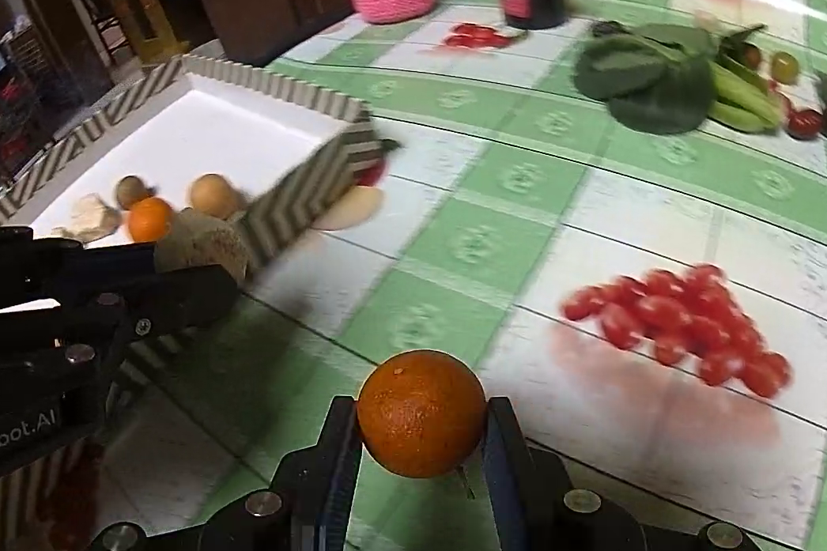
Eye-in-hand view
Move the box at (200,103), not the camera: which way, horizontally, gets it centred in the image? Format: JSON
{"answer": "right"}
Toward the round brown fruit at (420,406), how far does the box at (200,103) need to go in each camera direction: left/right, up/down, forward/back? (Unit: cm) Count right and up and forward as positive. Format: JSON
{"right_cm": 17.2, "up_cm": -17.0, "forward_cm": -23.4}
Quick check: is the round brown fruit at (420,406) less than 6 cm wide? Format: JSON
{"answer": true}
